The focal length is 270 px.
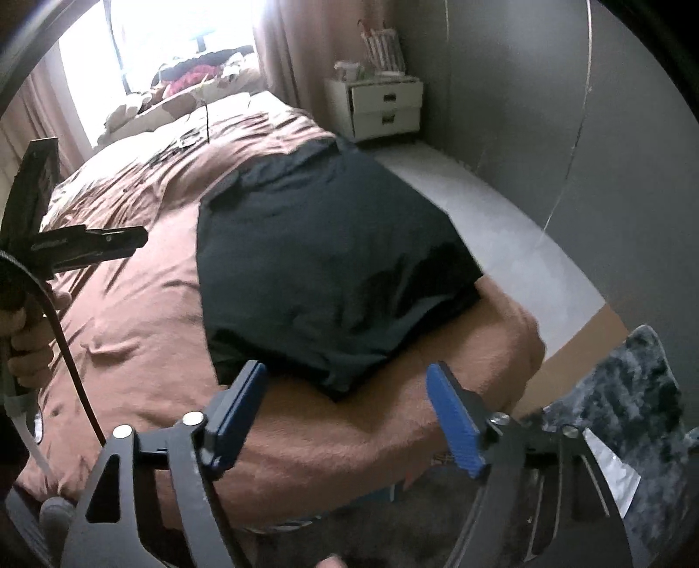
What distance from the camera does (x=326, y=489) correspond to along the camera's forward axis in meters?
0.185

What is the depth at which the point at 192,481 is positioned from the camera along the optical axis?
0.163ft

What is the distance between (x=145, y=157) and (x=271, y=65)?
0.640 m

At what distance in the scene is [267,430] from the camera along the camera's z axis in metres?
0.197

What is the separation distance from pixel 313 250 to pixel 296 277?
0.034m

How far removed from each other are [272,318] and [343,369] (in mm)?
74

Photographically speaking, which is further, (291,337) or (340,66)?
(340,66)

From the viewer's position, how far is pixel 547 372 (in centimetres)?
48.8

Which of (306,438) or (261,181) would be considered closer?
(306,438)

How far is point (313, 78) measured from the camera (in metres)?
0.944

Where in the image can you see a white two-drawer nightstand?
(385,109)

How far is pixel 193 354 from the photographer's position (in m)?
0.240

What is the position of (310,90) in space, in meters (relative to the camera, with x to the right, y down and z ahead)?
(-0.168, -0.926, 0.982)

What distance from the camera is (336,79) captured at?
3.228 feet

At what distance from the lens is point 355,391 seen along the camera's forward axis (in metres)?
0.212

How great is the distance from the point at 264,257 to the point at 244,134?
0.454m

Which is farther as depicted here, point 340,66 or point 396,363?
point 340,66

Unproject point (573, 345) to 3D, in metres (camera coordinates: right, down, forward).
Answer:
(0.544, 0.112, 0.508)
